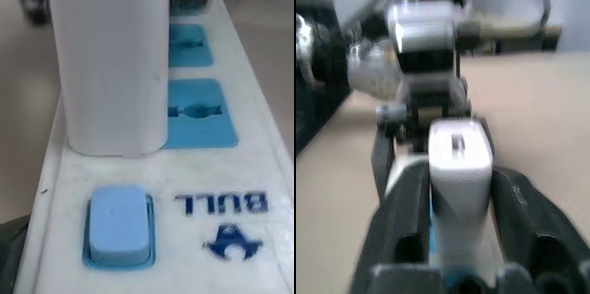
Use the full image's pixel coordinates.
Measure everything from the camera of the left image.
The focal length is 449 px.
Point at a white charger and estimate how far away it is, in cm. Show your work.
Pixel: (108, 37)
Opposite edges: (56, 41), (169, 41)
Size in the image = 169 − 56 = 113 px
Real size ≈ 2.1 cm
Distance = focal length × real size ÷ size in the image = 449 × 2.1 ÷ 113 = 8.3 cm
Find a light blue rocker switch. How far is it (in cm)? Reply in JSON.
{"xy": [119, 226], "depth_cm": 7.8}
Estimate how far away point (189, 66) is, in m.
0.127
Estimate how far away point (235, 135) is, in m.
0.101
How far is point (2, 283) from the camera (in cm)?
7.2
